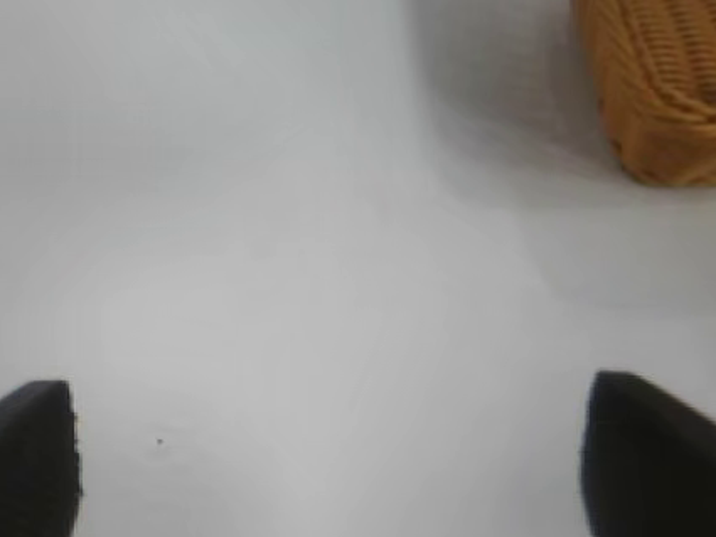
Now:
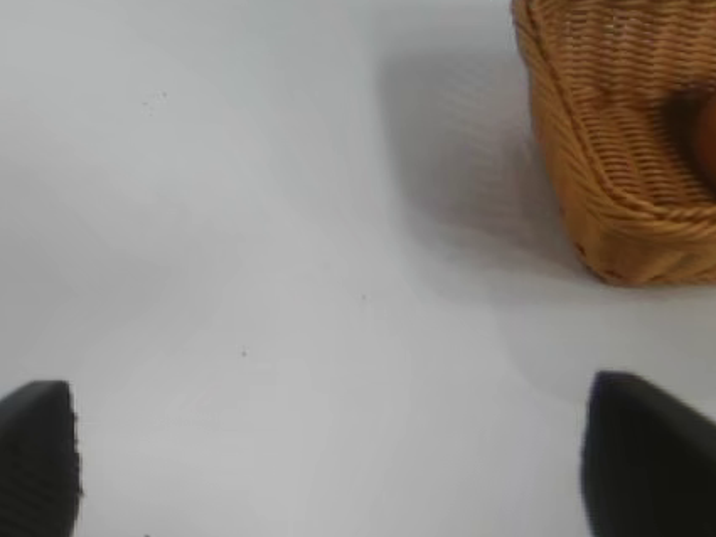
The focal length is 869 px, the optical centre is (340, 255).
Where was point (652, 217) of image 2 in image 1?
[704, 120]
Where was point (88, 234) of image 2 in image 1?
[90, 122]
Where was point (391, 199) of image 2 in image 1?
[415, 85]
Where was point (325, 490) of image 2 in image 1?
[340, 399]
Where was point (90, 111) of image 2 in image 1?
out of view
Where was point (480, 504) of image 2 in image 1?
[500, 415]
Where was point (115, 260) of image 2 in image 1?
[119, 150]
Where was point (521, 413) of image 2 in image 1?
[545, 321]
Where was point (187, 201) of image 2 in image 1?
[196, 85]
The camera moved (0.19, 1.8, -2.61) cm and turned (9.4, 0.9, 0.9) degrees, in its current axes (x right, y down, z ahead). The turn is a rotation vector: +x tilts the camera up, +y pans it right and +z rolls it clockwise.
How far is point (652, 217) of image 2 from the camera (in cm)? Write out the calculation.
Same point in image 1: (704, 120)
Lens distortion: small
Corrected for the turn = (704, 120) rotated by (-9.4, -0.9, -0.9) degrees = (683, 259)
Disparity in y = 259 − 217 = 42 px
Pixels from centre = 259 − 255 = 4 px
Depth = (focal length × move down − pixels from centre × move ahead) ÷ disparity = (869 × 1.8 − 4 × (-2.61)) ÷ 42 = (1564.2 − (-10.44)) ÷ 42 = 1574.64 ÷ 42 = 37.5 cm
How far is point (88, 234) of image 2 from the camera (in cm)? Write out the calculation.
Same point in image 1: (90, 122)
Lens distortion: small
Corrected for the turn = (90, 122) rotated by (-9.4, -0.9, -0.9) degrees = (77, 269)
Disparity in y = 269 − 234 = 35 px
Pixels from centre = 269 − 255 = 14 px
Depth = (focal length × move down − pixels from centre × move ahead) ÷ disparity = (869 × 1.8 − 14 × (-2.61)) ÷ 35 = (1564.2 − (-36.54)) ÷ 35 = 1600.74 ÷ 35 = 45.7 cm
